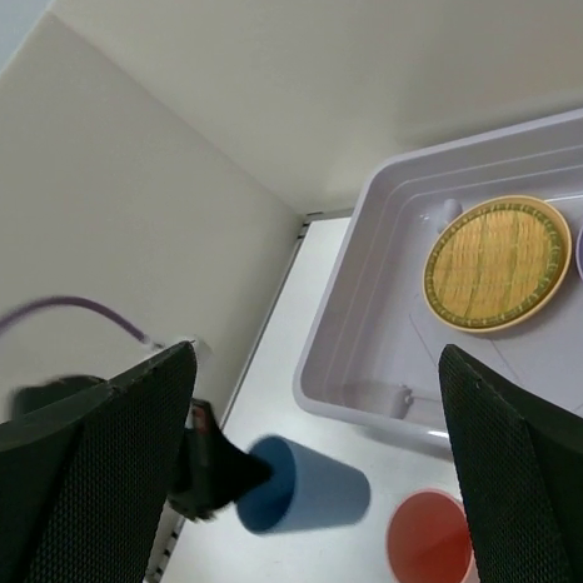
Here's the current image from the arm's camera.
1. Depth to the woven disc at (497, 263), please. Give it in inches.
25.0in.
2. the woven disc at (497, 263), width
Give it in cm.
I'd say 19.4cm.
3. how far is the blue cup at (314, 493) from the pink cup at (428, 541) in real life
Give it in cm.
Approximately 12.0cm.
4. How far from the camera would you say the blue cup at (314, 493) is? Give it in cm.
Close to 46.0cm.
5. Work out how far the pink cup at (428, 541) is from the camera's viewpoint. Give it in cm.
46.8cm, roughly.
